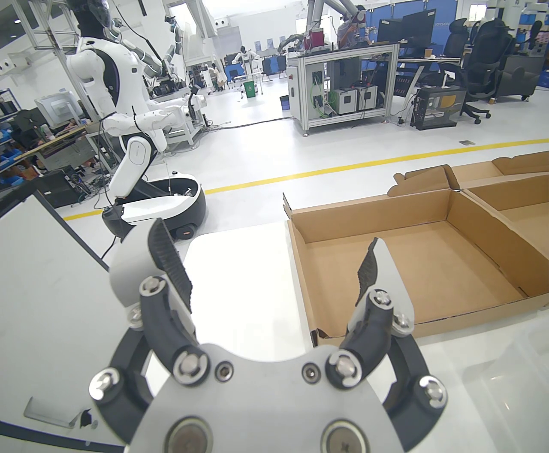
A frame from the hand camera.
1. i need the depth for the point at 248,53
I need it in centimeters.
approx. 503 centimeters
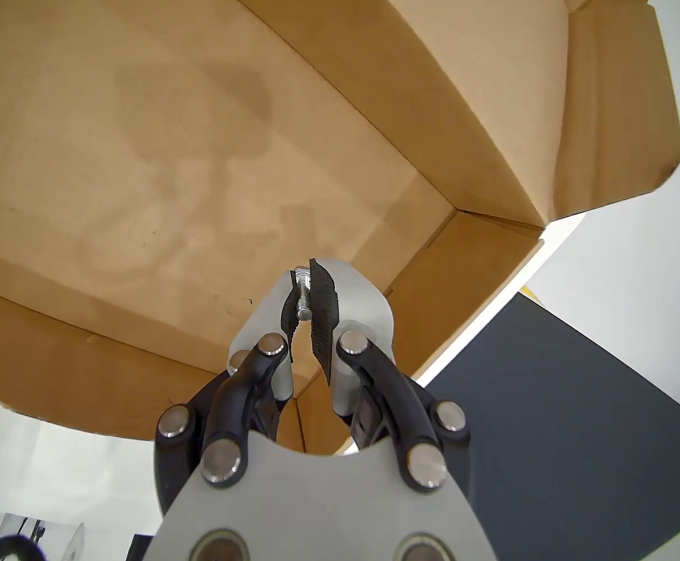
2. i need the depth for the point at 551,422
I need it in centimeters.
approx. 61 centimeters
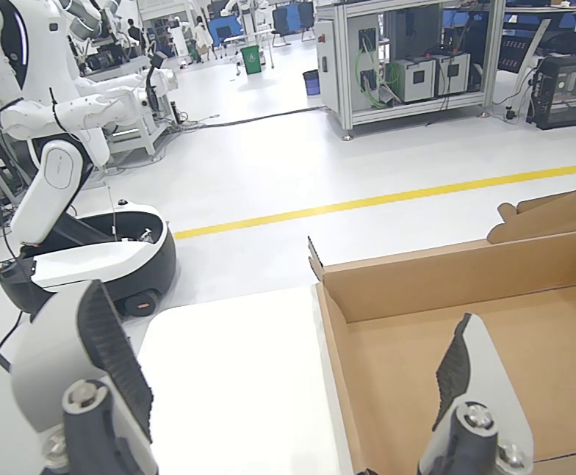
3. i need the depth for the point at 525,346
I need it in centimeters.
approx. 34 centimeters
